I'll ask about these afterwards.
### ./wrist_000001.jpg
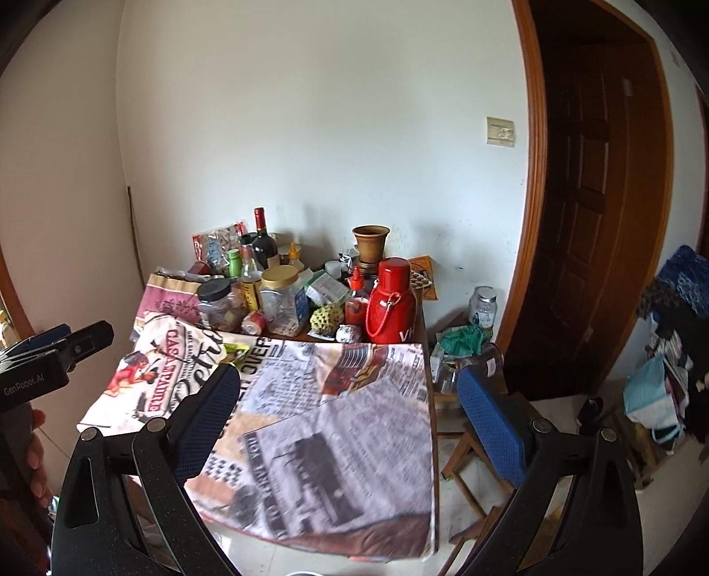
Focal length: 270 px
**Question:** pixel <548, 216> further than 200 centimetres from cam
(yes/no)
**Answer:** no

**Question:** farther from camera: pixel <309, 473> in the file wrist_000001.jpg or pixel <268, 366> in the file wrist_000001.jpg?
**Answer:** pixel <268, 366> in the file wrist_000001.jpg

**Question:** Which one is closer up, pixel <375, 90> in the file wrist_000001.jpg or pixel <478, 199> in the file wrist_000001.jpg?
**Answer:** pixel <375, 90> in the file wrist_000001.jpg

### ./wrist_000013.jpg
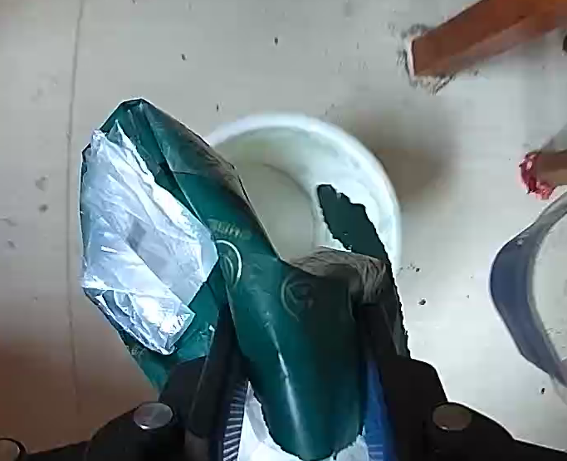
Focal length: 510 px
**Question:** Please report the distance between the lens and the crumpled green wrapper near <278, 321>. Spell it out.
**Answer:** ten centimetres

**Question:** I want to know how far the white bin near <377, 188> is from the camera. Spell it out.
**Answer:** thirty-eight centimetres

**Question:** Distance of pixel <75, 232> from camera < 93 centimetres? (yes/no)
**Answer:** yes

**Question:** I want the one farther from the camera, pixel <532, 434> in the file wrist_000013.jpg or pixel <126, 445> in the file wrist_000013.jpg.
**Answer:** pixel <532, 434> in the file wrist_000013.jpg

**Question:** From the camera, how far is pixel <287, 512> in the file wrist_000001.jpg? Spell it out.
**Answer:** twenty-nine centimetres

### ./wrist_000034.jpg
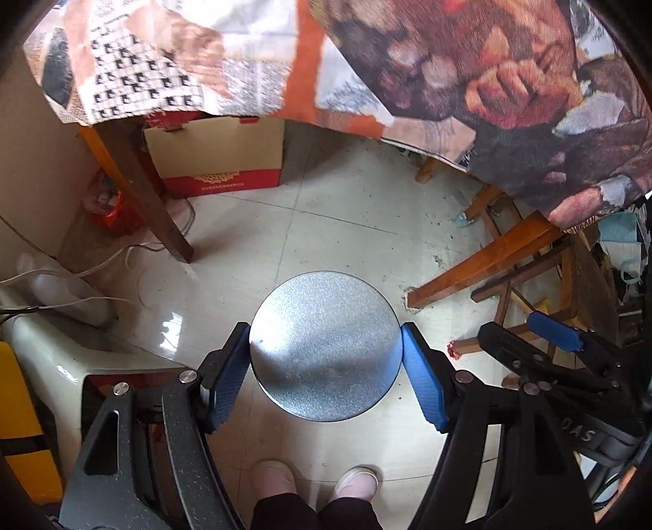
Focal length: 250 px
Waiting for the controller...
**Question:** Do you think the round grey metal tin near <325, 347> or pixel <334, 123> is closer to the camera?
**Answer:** the round grey metal tin near <325, 347>

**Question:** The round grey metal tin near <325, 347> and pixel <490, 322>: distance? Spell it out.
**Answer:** ten centimetres

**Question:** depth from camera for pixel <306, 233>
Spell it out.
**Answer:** seventy-four centimetres

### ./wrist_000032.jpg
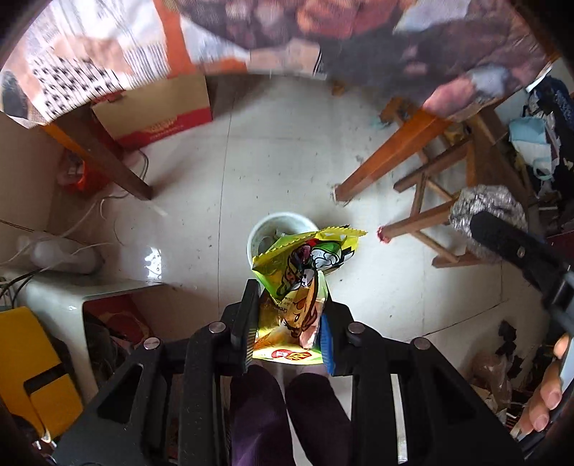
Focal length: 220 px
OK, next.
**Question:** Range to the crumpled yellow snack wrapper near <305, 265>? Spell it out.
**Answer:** eleven centimetres

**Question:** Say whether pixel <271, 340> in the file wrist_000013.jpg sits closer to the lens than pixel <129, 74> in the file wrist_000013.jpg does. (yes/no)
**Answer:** yes

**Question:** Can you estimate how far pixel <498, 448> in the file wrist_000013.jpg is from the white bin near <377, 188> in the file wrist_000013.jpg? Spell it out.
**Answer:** thirty-two centimetres

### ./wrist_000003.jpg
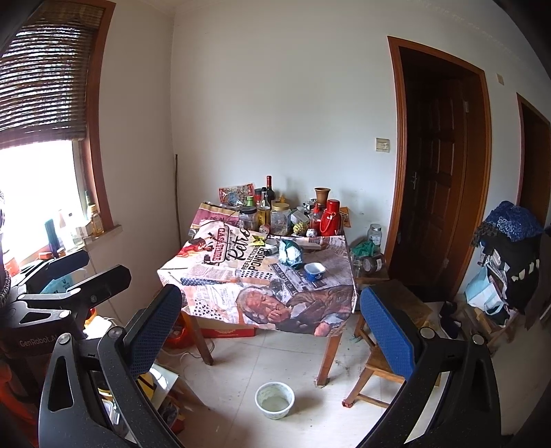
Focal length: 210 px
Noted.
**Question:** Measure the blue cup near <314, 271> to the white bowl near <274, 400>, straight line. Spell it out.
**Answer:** seventy-six centimetres

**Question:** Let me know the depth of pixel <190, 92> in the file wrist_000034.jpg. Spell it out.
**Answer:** fifteen centimetres

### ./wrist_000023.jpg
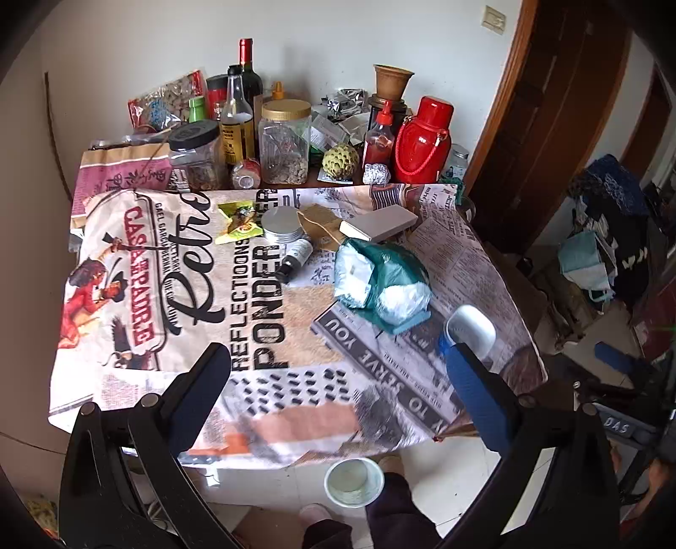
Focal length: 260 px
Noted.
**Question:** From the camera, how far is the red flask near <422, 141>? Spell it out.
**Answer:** forty-two centimetres

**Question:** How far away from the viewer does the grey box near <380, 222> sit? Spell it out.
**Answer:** thirty-eight centimetres

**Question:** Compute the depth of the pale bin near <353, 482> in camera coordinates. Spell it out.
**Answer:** sixty-nine centimetres

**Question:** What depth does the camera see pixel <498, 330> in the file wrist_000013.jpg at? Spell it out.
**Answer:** sixty-one centimetres

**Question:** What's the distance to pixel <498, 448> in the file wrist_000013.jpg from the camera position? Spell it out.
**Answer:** seven centimetres

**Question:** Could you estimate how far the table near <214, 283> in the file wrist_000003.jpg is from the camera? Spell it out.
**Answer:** seventy-four centimetres

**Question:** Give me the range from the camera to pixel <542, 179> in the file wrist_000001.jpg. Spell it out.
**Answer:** sixty-two centimetres

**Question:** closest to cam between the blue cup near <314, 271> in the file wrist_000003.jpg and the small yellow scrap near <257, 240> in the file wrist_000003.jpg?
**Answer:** the blue cup

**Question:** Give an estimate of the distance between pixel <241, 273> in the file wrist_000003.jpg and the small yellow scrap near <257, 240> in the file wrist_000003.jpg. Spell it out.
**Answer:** twenty-seven centimetres

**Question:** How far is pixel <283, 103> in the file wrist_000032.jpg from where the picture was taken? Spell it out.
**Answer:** seventy-nine centimetres

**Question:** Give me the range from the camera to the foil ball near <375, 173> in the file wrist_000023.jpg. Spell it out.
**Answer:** forty-five centimetres

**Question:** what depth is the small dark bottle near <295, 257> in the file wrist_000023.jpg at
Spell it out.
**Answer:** thirty-four centimetres

